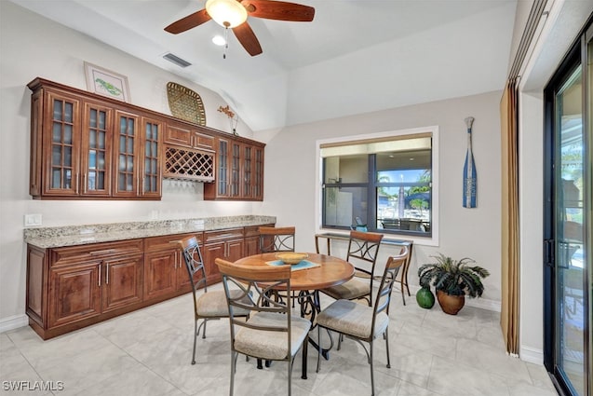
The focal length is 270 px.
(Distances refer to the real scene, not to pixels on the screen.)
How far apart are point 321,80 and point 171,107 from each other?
2323mm

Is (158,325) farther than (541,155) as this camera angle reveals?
Yes

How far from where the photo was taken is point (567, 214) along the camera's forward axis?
6.28 feet

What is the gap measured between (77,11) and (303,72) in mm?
2706

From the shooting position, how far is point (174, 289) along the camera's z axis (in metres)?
3.52

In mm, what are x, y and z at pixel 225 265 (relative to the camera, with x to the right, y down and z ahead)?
(-436, 412, 1653)

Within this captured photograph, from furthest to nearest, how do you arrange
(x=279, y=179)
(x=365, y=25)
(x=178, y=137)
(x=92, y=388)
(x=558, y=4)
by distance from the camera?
1. (x=279, y=179)
2. (x=178, y=137)
3. (x=365, y=25)
4. (x=92, y=388)
5. (x=558, y=4)

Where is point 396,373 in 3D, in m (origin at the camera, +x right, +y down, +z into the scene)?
(0.77, 1.36, 2.08)

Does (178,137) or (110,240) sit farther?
(178,137)

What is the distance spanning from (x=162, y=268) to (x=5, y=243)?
1.47 m

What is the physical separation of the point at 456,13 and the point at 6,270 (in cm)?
523

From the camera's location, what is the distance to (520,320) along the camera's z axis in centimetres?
224

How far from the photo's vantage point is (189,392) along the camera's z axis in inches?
72.8

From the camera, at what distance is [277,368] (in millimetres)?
2124

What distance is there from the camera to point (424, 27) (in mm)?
2954

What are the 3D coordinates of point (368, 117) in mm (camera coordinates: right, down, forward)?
(1143, -1280, 4279)

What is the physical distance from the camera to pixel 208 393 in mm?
1844

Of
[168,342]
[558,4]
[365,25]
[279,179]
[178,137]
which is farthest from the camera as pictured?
[279,179]

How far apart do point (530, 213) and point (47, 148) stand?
4457mm

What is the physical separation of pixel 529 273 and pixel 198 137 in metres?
4.27

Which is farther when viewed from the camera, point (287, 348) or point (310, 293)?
point (310, 293)

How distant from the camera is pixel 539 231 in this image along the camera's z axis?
216 cm

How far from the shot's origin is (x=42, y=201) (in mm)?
2891
